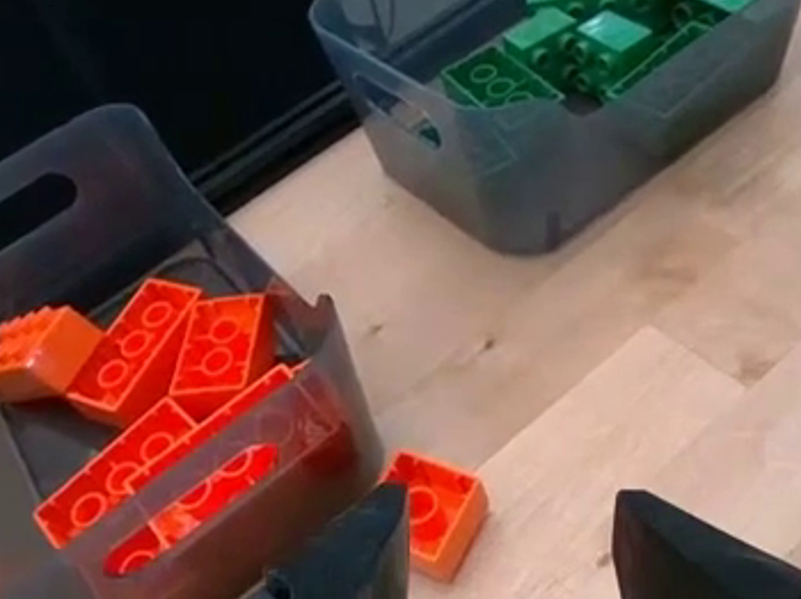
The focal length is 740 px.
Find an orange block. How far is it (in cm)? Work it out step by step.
Pixel: (124, 378)
Endpoints: (97, 420), (186, 287)
Span in the image = sqrt((186 - 97)^2 + (420 - 287)^2) = 160 px
Real span: about 6.5 cm
Depth = focal length * real span / span in the image = 740 * 6.5 / 160 = 30.1 cm
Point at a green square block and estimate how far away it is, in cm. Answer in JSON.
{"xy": [486, 81], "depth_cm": 34.8}
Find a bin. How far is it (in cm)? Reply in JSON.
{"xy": [83, 220], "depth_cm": 33.1}
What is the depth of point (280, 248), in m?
0.357
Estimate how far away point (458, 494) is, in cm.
24.4
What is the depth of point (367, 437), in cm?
25.9
